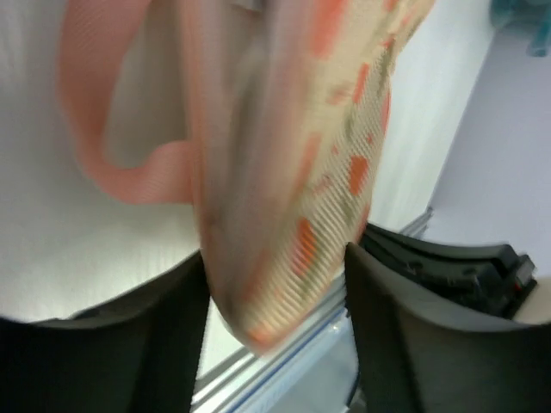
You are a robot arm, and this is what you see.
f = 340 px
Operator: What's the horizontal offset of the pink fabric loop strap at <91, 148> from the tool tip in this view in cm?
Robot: left 6.6 cm
